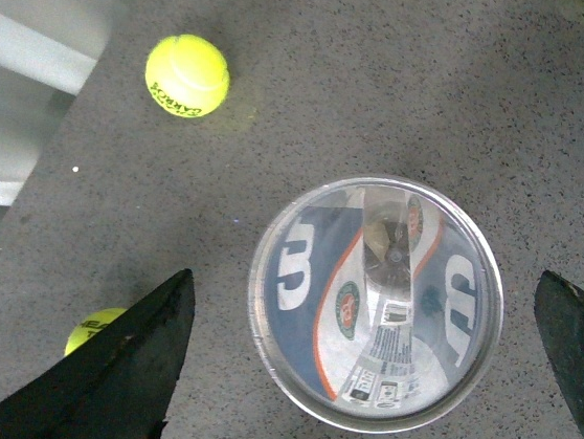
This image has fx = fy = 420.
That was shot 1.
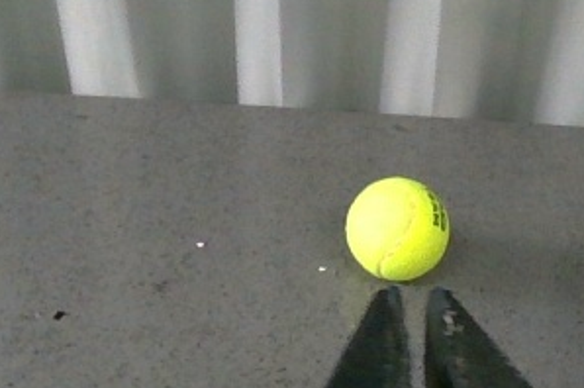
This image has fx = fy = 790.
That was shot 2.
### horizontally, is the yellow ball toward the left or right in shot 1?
left

